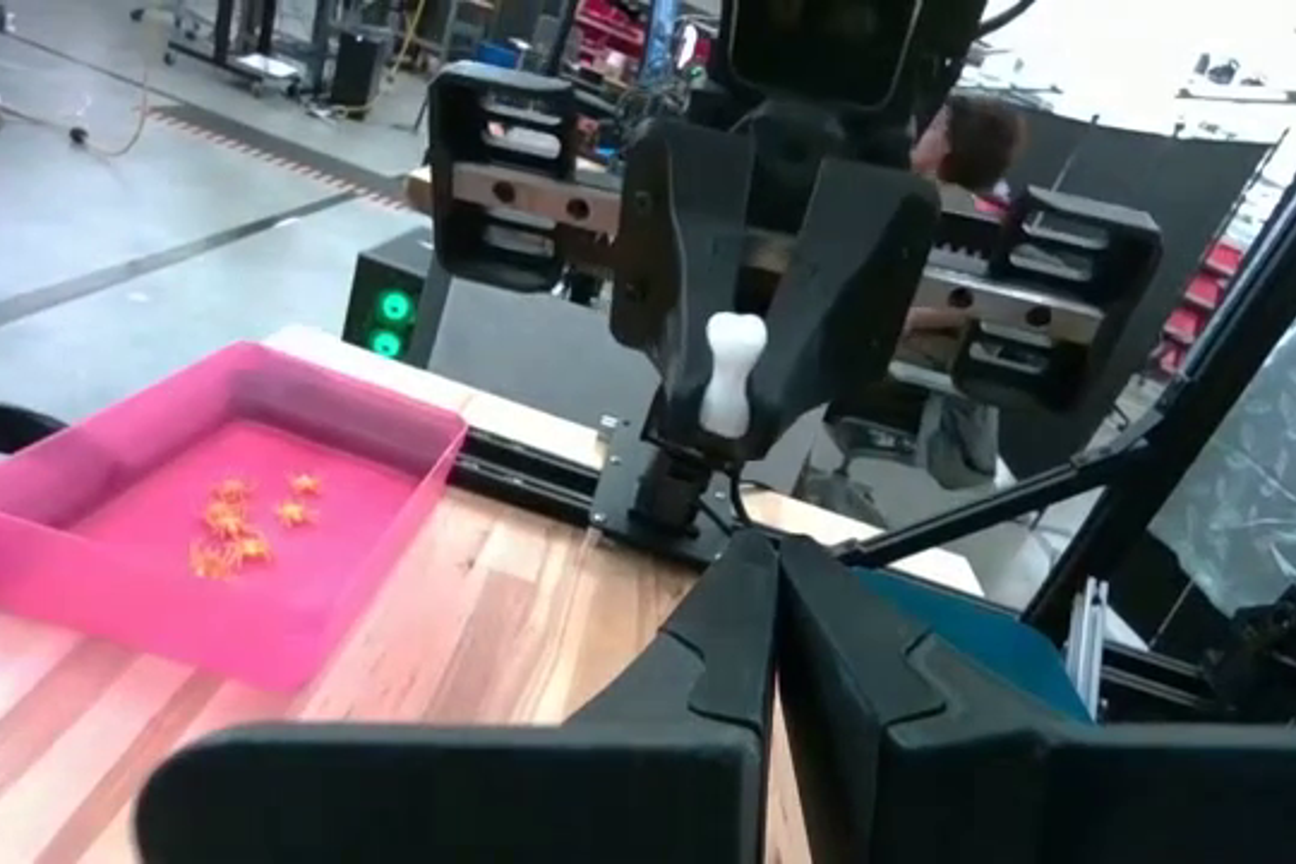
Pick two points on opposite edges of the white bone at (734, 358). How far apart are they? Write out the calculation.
Physical span ≈ 2.3 cm
Endpoints: (728, 438), (738, 313)
Span in pixels = sqrt((738 - 728)^2 + (438 - 313)^2) = 125 px
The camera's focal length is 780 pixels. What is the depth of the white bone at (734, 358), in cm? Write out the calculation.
Depth = focal length * physical span / span in pixels = 780 * 2.3 / 125 = 14.4 cm
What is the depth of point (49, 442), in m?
0.425
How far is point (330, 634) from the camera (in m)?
0.423
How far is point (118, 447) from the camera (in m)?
0.482
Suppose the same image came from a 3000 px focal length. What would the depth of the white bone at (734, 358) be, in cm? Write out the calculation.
Depth = focal length * physical span / span in pixels = 3000 * 2.3 / 125 = 55.2 cm
